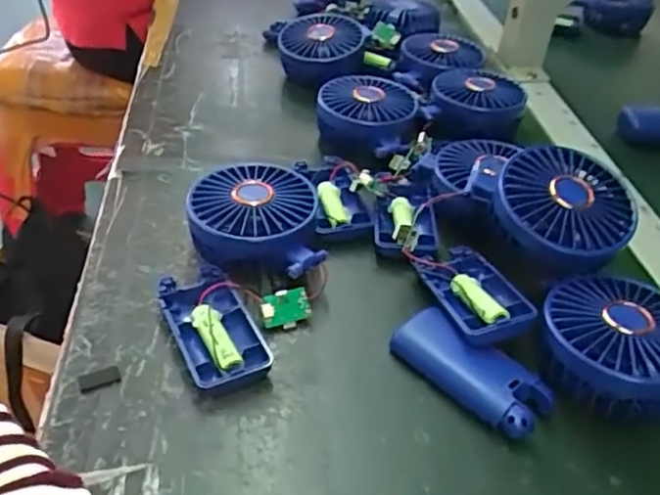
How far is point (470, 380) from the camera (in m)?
0.358
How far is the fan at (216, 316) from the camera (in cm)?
41.7
